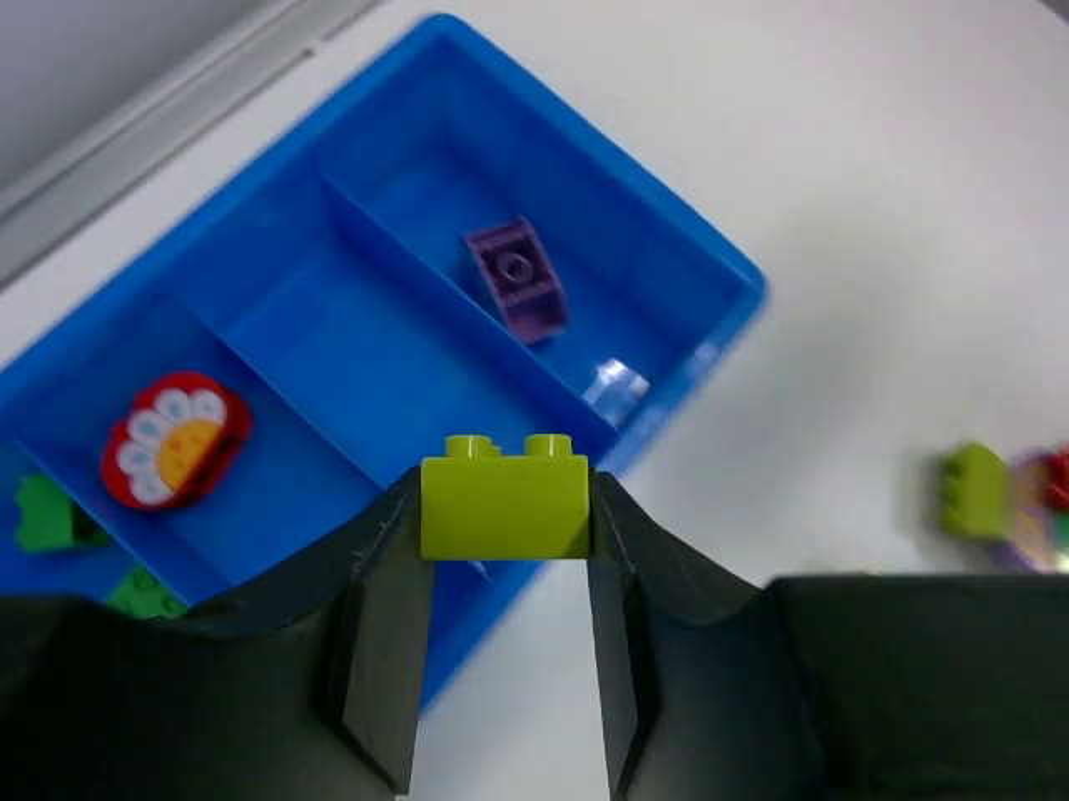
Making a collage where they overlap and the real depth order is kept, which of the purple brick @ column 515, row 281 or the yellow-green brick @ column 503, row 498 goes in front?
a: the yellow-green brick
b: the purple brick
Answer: a: the yellow-green brick
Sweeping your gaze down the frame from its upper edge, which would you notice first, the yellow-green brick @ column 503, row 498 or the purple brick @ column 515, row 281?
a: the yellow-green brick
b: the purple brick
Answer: b: the purple brick
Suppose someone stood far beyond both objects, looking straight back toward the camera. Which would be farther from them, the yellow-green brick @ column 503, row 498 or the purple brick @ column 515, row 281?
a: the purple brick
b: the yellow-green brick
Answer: b: the yellow-green brick
